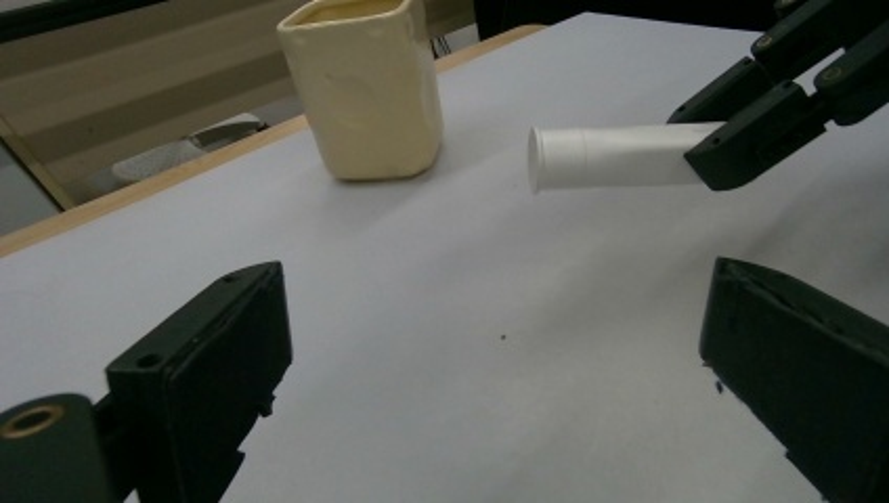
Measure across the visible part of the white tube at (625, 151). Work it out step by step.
True span ≈ 2.2 cm
Edge pixels: (625, 128), (626, 184)
Apparent span = √((626 − 625)² + (184 − 128)²) = 56 px
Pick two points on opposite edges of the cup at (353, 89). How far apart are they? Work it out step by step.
True span ≈ 8.9 cm
Edge pixels: (303, 99), (435, 75)
Apparent span = √((435 − 303)² + (99 − 75)²) = 134 px
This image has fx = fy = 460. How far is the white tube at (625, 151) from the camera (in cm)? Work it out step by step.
Distance from the camera = focal length × true span ÷ apparent span = 460 × 2.2 ÷ 56 = 18.1 cm
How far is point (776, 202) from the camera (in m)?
0.249
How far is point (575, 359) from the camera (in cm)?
19.4
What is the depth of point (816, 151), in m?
0.278
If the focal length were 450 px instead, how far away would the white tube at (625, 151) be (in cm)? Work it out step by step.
Distance from the camera = focal length × true span ÷ apparent span = 450 × 2.2 ÷ 56 = 17.7 cm
